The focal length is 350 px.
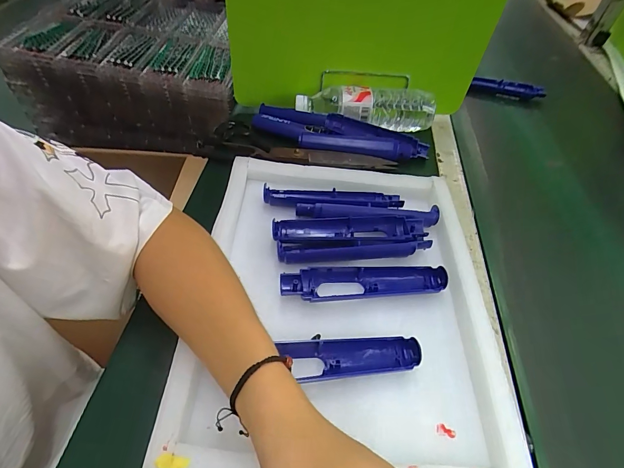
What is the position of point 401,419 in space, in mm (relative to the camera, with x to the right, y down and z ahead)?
(77, 160, 305)

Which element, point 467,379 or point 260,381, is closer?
point 260,381

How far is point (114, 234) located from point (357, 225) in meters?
0.25

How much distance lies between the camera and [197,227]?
1.147ft

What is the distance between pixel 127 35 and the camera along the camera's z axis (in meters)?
0.98

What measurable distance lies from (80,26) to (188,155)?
0.52 meters

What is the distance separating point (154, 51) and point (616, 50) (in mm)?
1211

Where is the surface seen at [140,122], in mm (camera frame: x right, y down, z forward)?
(-446, -292, 925)

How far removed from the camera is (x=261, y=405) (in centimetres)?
22.2

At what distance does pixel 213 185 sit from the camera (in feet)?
1.80

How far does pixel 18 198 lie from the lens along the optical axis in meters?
0.24

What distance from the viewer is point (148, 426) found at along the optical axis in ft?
1.00

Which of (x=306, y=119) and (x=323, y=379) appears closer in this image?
(x=323, y=379)

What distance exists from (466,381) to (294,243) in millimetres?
218

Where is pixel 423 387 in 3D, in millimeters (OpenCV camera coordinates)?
(103, 141, 324)

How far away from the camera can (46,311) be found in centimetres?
30.9

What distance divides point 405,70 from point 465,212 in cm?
24.7

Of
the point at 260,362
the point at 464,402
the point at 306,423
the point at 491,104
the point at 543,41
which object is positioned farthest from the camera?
the point at 543,41

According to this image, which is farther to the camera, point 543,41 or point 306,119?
point 543,41

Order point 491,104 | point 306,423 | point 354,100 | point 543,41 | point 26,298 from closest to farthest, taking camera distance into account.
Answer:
1. point 306,423
2. point 26,298
3. point 354,100
4. point 491,104
5. point 543,41

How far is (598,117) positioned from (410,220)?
0.58m

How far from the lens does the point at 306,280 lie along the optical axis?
368 mm

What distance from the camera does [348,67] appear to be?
549 mm
